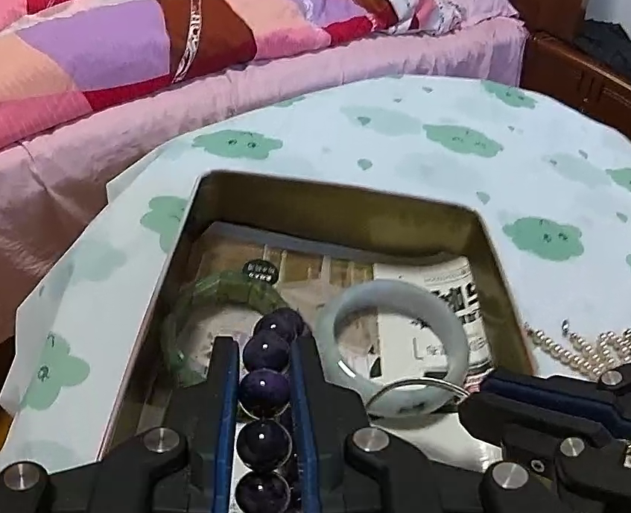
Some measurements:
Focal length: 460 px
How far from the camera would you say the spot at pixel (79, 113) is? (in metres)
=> Approximately 0.629 m
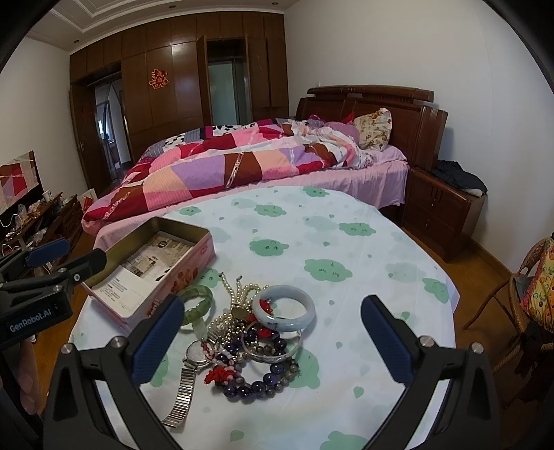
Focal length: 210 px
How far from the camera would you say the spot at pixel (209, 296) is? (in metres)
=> Approximately 0.255 m
